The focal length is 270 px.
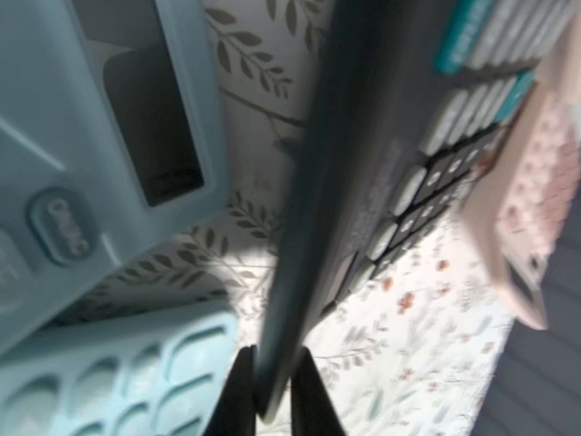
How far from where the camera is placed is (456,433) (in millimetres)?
379

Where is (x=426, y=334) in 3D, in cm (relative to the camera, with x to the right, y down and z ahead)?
(11.8, 9.5, 24.4)

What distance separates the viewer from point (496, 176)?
0.189 meters

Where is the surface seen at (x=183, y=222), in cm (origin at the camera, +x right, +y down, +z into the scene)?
(-3.8, 0.1, 9.2)

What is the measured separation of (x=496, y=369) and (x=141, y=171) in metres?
0.544

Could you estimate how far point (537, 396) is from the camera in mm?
388

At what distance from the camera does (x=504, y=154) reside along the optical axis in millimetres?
191

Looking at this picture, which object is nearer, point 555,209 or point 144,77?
point 144,77

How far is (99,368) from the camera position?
0.078m

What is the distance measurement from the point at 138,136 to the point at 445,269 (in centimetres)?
23.4

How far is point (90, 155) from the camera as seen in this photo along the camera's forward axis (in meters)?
0.062

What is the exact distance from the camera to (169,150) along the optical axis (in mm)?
81

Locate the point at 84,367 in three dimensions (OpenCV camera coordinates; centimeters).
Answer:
(-5.9, 4.0, 7.4)

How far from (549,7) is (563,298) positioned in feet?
1.355

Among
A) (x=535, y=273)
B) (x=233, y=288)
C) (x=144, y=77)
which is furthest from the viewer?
(x=535, y=273)

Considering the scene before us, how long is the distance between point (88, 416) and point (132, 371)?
0.050 ft

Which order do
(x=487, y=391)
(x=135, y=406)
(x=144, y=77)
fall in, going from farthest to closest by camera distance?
(x=487, y=391)
(x=135, y=406)
(x=144, y=77)

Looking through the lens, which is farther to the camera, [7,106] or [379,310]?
[379,310]

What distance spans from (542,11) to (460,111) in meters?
0.035

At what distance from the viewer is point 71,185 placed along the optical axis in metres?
0.059

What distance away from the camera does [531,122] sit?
189mm

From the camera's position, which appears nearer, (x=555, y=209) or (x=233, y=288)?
(x=233, y=288)
